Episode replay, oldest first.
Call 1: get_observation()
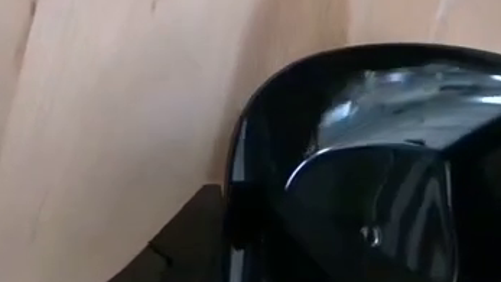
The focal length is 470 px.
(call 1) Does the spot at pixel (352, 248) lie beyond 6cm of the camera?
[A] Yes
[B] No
A
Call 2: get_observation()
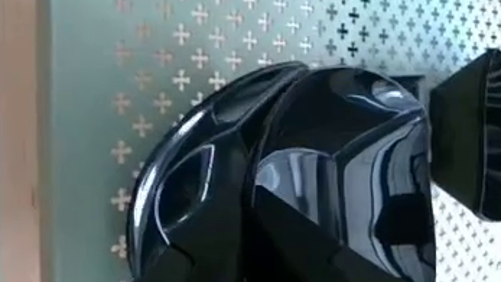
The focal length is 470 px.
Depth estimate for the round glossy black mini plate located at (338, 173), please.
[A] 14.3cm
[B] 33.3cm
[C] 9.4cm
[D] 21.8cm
A
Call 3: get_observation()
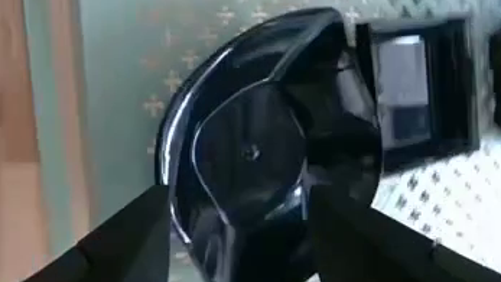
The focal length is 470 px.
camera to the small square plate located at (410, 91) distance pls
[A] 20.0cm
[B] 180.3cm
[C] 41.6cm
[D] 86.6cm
A
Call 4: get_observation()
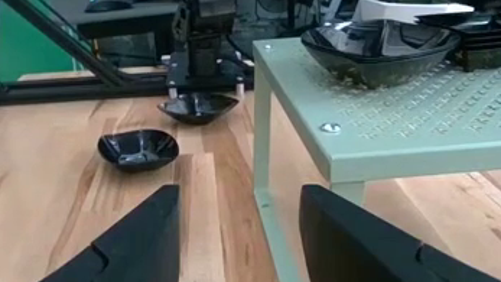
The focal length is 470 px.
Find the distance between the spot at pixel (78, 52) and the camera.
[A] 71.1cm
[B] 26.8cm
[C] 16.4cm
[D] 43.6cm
A
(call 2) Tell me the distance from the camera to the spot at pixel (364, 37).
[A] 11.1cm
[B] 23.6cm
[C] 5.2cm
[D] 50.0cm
B
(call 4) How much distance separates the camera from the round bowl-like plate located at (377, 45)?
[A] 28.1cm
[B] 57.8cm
A
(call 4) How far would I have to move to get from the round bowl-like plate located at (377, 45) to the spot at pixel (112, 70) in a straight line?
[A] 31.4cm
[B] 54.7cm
B
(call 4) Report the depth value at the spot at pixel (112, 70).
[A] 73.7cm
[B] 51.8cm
A
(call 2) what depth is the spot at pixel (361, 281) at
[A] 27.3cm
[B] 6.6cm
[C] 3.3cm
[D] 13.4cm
B
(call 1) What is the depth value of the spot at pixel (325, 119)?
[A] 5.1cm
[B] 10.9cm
B
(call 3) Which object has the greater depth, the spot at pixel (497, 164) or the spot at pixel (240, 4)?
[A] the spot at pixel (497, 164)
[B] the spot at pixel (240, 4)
A
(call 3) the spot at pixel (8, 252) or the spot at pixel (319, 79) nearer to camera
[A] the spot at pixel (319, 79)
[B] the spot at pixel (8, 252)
A
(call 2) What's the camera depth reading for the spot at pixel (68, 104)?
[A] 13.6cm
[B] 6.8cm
A
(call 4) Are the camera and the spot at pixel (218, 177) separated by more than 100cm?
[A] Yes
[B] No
B
